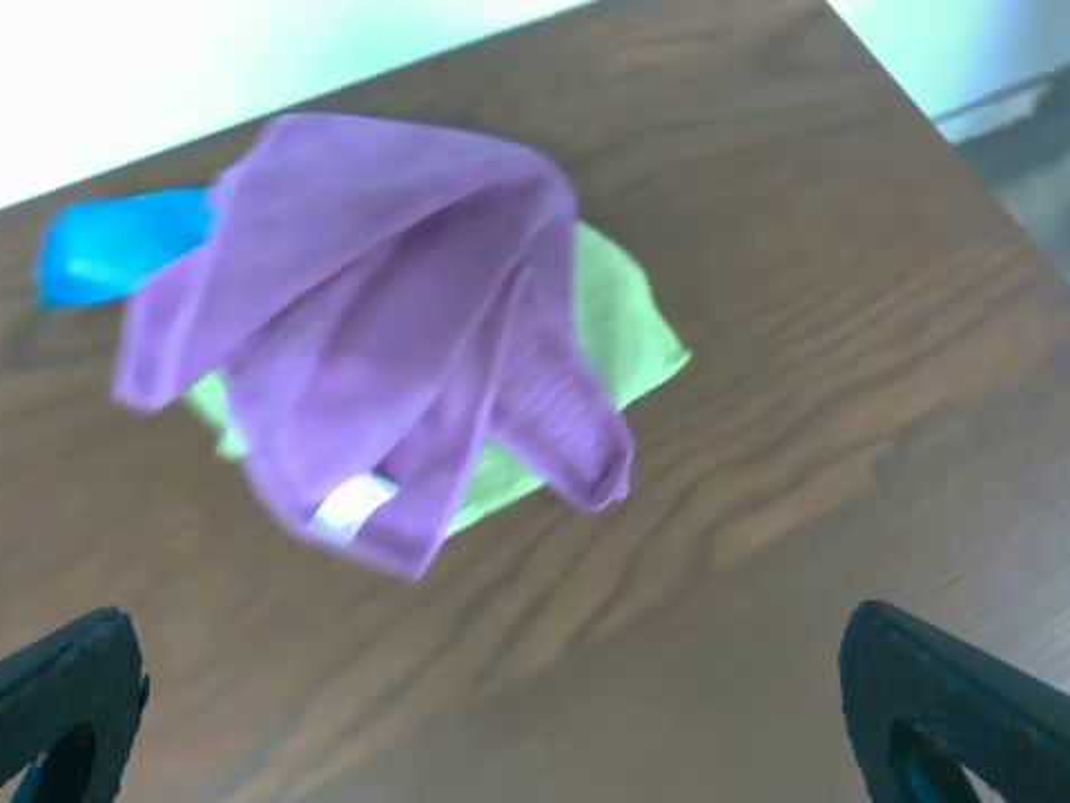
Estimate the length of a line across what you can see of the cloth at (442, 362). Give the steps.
Actual size ≈ 24.0 cm
Edge pixels: (212, 190), (620, 496)
Size in pixels = √((620 - 212)² + (496 - 190)²) = 510 px
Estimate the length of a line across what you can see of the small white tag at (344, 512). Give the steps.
Actual size ≈ 3.7 cm
Edge pixels: (321, 538), (377, 478)
Size in pixels = √((377 - 321)² + (538 - 478)²) = 82 px
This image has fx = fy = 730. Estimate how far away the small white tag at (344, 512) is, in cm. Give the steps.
Distance from the camera = focal length · actual size / size in pixels = 730 · 3.7 / 82 = 32.9 cm
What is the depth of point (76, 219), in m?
0.360
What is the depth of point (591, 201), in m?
0.415
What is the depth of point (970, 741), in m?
0.068
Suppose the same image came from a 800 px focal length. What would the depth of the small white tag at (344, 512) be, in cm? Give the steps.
Distance from the camera = focal length · actual size / size in pixels = 800 · 3.7 / 82 = 36.1 cm
